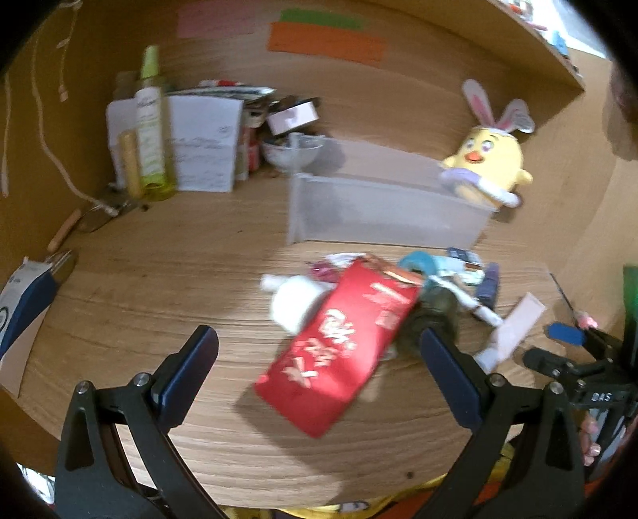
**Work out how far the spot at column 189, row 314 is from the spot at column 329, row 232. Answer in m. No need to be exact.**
Around 0.16m, point to point.

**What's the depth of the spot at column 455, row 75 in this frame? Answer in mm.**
It's 340mm away.

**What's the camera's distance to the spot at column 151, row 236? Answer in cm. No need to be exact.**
Estimated at 23cm.

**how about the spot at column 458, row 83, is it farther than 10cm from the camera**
Yes

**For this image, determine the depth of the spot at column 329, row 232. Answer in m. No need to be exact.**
About 0.25m from the camera.

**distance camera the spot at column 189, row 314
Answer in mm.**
171mm, roughly.

